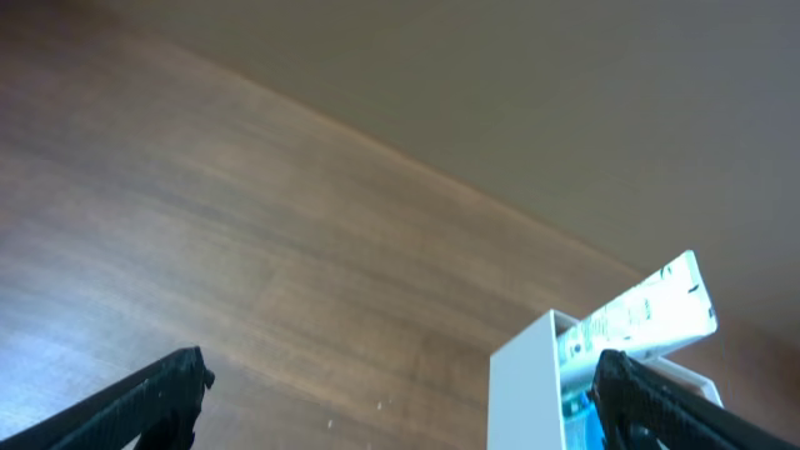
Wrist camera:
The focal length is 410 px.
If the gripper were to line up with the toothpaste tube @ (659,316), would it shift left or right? My answer: right.
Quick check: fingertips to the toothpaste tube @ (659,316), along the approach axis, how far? 6.1 inches forward.
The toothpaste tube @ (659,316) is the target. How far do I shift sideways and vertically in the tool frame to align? Go 7.2 inches right and 4.3 inches down.
